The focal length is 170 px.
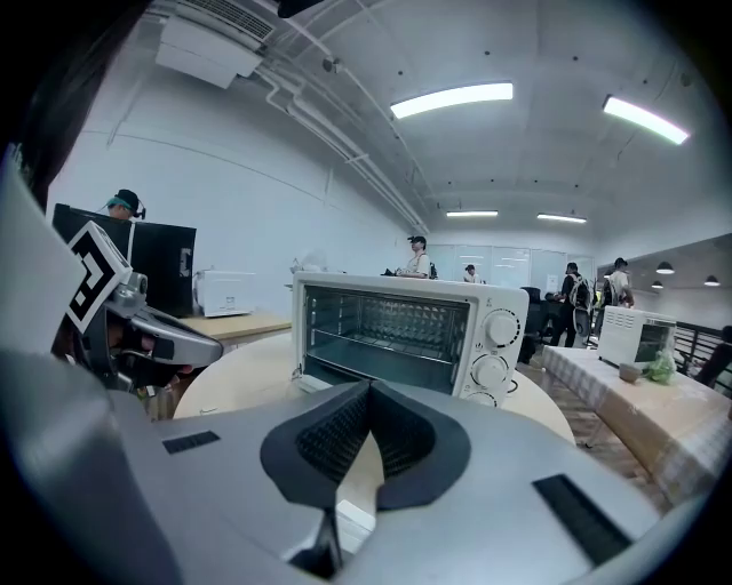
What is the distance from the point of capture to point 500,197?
3.96m

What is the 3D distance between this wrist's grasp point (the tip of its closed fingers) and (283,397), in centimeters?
35.9

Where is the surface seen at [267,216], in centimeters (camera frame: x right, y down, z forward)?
(-125.0, -92.0, 179.8)

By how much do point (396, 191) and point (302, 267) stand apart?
247.0 cm

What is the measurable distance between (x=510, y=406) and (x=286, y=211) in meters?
2.59

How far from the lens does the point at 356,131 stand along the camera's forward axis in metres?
2.36

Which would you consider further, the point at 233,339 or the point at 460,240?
the point at 460,240

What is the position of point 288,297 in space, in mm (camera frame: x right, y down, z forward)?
(-1124, 57, 2228)

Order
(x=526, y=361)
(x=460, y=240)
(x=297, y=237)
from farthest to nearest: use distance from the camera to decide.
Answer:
1. (x=460, y=240)
2. (x=297, y=237)
3. (x=526, y=361)

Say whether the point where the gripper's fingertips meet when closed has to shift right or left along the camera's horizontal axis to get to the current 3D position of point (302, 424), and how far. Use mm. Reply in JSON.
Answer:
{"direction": "left", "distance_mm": 21}

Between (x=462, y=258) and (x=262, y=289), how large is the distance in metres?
5.17

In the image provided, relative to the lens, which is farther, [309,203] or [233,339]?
[309,203]

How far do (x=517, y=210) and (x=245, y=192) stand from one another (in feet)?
21.02

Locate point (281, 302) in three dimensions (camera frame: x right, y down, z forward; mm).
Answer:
(-1185, 116, 2146)

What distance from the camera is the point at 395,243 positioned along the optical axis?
4658mm

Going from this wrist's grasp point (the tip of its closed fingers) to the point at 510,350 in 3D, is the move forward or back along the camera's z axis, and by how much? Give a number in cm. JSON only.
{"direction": "forward", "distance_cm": 8.0}

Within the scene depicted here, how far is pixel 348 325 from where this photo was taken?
51.4cm

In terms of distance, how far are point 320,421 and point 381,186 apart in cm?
366.8

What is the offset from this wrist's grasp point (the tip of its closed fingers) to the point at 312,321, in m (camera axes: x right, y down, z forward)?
(-0.131, 0.013, 0.288)

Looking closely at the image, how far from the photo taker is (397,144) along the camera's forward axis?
2832 millimetres

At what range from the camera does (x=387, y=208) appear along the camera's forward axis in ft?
13.35

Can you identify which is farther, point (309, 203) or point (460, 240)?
point (460, 240)

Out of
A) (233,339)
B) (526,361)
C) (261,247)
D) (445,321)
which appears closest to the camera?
(445,321)

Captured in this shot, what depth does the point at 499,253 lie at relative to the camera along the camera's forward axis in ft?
14.36

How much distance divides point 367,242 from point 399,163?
6.592ft

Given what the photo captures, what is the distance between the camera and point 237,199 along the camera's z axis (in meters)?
1.46

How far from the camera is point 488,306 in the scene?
0.655 feet
